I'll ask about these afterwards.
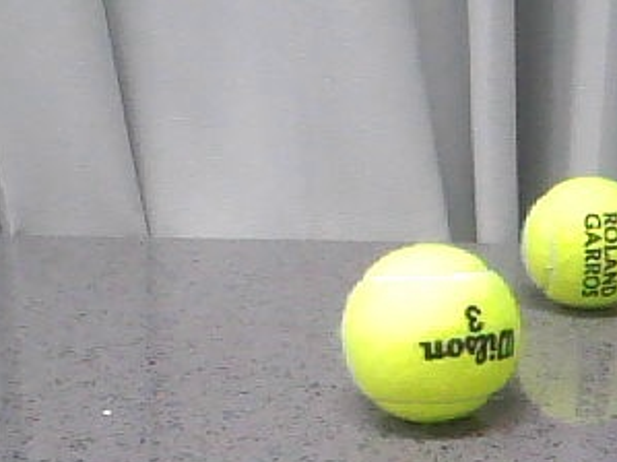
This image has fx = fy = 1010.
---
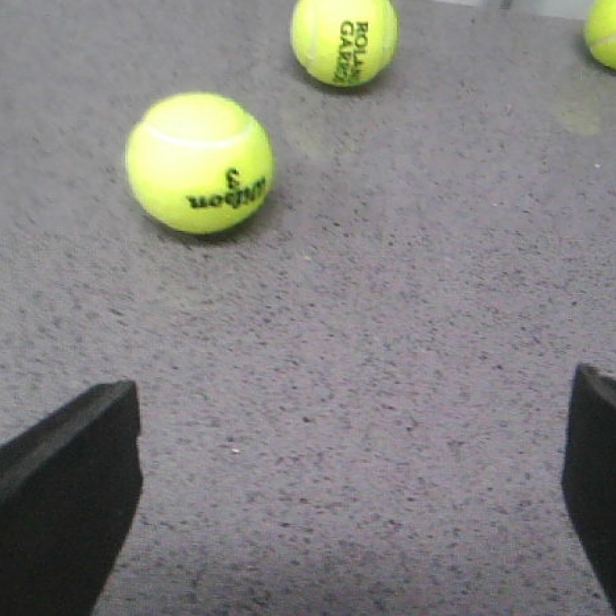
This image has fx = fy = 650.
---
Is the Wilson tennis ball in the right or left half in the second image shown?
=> Left.
